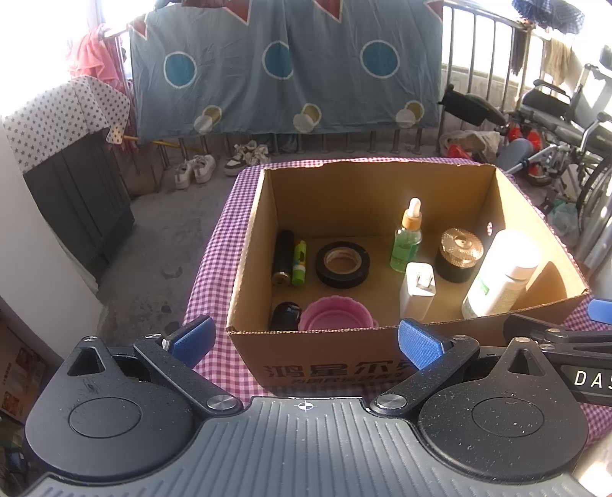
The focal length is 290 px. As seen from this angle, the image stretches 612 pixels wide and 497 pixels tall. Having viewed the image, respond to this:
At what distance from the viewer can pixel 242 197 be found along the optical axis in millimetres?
461

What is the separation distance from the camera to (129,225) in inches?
44.02

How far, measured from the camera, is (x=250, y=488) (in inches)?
1.43

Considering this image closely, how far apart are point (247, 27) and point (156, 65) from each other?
51.0 centimetres

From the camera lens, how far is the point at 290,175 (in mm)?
314

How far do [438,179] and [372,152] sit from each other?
1.32 metres

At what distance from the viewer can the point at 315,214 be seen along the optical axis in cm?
34.8

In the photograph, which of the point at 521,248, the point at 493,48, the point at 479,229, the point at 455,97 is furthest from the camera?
the point at 493,48

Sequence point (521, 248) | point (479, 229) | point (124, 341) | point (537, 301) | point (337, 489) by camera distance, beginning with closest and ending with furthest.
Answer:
1. point (337, 489)
2. point (521, 248)
3. point (537, 301)
4. point (479, 229)
5. point (124, 341)

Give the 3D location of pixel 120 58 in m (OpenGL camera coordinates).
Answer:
(-1.032, 1.069, -1.059)

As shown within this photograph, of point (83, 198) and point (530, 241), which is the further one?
point (83, 198)

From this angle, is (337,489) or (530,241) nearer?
(337,489)

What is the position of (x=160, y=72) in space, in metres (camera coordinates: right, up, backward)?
(-0.759, 0.930, -1.131)

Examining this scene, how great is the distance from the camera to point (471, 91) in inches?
49.24

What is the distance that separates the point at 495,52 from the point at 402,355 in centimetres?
176.3

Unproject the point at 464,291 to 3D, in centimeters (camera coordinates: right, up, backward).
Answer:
(18.2, -4.5, -29.5)

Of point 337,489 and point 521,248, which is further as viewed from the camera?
point 521,248

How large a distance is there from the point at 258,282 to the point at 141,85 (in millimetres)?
1546

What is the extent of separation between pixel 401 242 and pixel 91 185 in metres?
1.07

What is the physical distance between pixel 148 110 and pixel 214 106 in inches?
15.29

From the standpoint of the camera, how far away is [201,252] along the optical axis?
3.345 feet

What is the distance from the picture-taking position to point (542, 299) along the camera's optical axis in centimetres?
21.3

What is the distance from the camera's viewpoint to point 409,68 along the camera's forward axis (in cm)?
116.2
